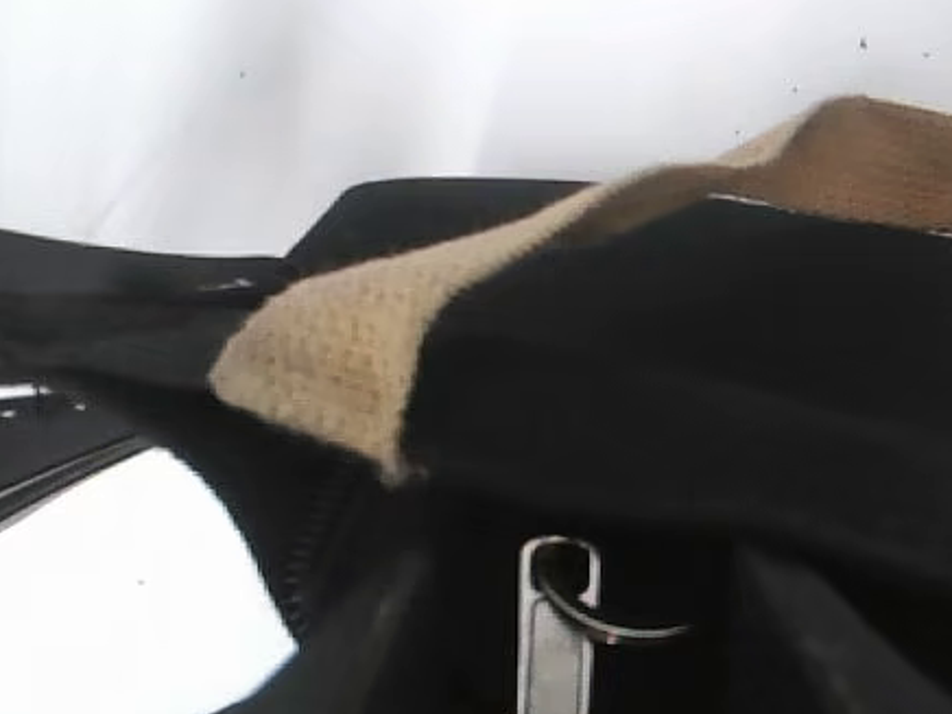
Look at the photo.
Aligning the claw with the tan handle located at (324,357) in the gripper frame takes 0.028 metres to the left and 0.029 metres up.
The fingertips would draw even with the tan handle located at (324,357) after a forward move of 0.011 metres.
